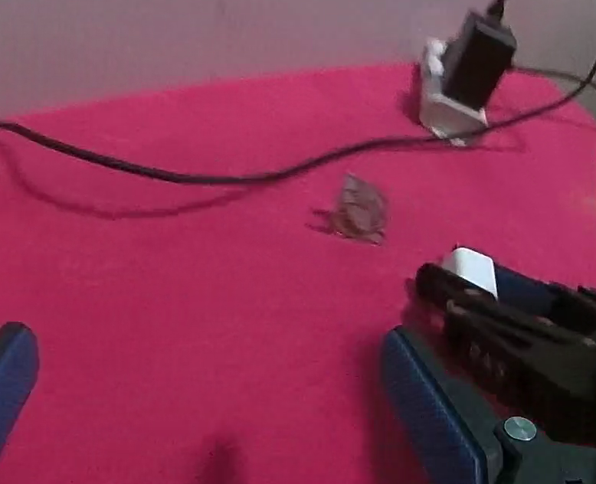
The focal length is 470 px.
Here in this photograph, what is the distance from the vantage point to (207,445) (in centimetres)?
17.1

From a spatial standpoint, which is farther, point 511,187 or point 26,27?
point 511,187

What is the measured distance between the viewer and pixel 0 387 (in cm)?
8.3

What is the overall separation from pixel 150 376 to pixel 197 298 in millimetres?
45

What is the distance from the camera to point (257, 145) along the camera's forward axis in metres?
0.296

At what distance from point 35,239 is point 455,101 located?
0.308 m

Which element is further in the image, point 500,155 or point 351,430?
point 500,155

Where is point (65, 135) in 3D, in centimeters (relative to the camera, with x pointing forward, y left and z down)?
(25.8, 14.1, -6.5)

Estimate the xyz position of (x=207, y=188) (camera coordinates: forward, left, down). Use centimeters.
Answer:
(26.0, 5.1, -3.0)

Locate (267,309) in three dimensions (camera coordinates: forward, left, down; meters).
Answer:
(0.220, 0.014, 0.032)

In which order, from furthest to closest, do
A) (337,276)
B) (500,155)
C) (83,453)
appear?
(500,155)
(337,276)
(83,453)

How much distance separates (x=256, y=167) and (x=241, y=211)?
0.130 feet

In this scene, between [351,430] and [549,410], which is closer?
[549,410]

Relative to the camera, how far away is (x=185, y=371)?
0.189 meters

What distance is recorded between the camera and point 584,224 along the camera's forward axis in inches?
13.54

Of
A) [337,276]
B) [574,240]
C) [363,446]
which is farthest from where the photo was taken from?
[574,240]

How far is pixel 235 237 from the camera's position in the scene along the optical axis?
24.3 centimetres

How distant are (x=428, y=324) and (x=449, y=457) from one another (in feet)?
0.527

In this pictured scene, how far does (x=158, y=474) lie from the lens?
0.158 meters

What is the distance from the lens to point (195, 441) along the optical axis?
171 mm

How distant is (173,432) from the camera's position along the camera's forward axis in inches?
6.72

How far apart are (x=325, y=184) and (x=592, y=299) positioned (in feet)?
0.564

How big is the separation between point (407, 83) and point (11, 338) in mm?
390
